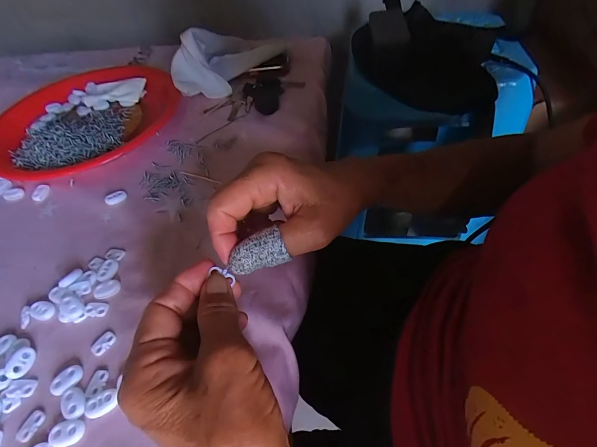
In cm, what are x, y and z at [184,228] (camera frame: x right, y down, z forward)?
(-11.5, 0.5, 32.5)

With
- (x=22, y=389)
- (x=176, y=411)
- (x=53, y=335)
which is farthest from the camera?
(x=53, y=335)

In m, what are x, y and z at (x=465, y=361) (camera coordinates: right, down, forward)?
(0.085, 0.070, 0.164)

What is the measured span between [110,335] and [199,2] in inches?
29.88

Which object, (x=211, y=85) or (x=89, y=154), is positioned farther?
(x=211, y=85)

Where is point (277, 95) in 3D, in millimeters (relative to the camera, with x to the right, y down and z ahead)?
(-30, -189, 472)

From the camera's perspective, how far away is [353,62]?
1.771ft

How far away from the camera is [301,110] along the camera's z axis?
1.434 ft

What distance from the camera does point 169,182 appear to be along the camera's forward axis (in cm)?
36.8

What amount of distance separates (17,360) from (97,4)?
766 mm

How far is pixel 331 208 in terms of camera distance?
215 mm

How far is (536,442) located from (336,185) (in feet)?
0.533

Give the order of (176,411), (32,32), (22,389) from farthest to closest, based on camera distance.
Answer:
(32,32) > (22,389) > (176,411)

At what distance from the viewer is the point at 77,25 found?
0.786 m

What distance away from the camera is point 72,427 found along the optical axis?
0.217 meters

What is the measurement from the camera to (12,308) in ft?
0.939

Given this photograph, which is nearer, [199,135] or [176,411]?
[176,411]

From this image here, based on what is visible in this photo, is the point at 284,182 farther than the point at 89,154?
No

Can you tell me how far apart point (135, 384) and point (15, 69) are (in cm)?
73.2

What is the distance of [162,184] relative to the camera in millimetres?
367

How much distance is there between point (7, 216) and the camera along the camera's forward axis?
35.6 cm

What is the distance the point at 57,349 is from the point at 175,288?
0.147 meters

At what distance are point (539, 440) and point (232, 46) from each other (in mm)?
564
